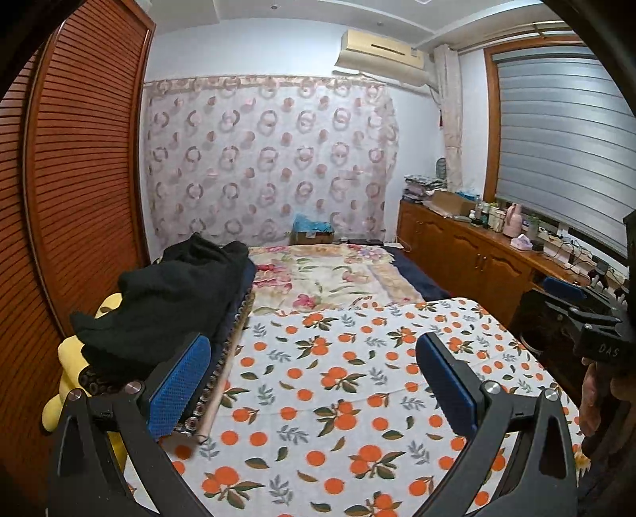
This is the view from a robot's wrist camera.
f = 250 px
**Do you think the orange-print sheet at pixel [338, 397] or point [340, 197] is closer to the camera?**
orange-print sheet at pixel [338, 397]

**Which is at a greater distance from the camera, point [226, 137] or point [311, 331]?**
point [226, 137]

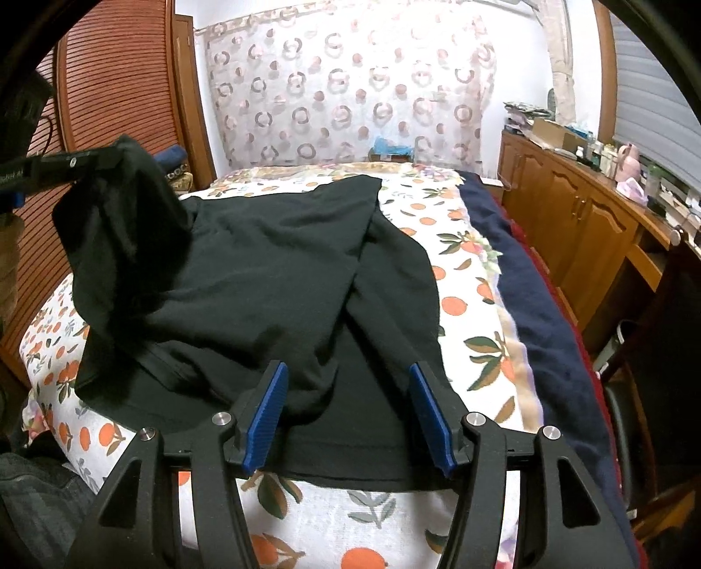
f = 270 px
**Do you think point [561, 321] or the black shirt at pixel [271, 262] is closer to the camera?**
black shirt at pixel [271, 262]

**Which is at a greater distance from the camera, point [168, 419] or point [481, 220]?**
point [481, 220]

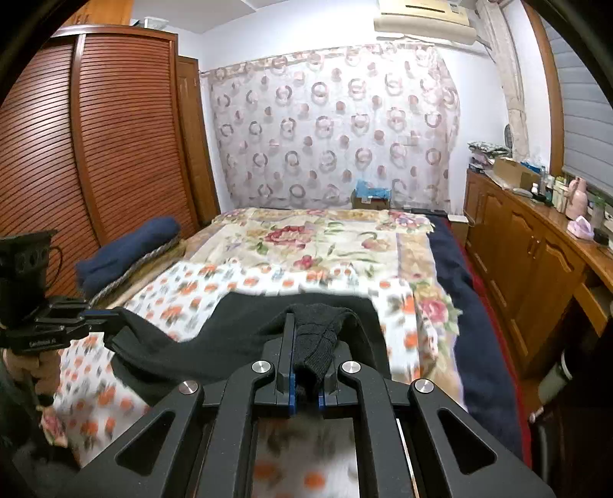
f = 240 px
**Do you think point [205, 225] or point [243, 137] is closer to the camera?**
point [205, 225]

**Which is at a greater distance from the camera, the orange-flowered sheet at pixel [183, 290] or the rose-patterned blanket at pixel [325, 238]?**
rose-patterned blanket

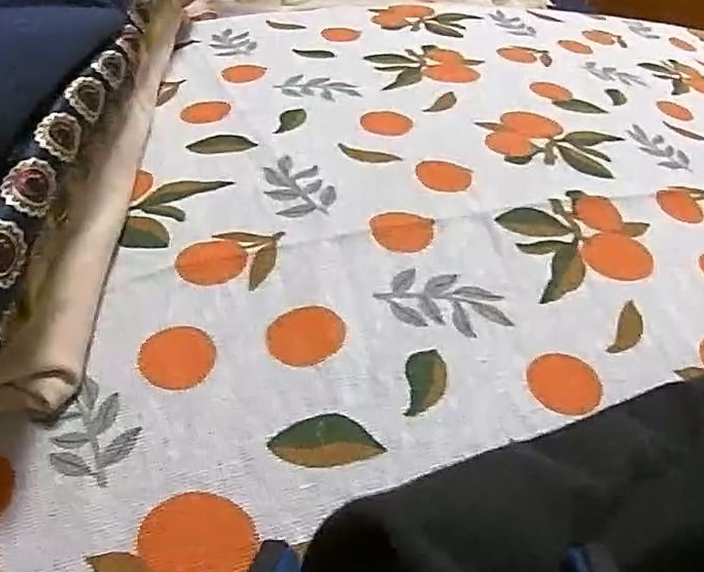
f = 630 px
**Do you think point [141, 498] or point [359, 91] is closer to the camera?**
point [141, 498]

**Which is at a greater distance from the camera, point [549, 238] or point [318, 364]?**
point [549, 238]

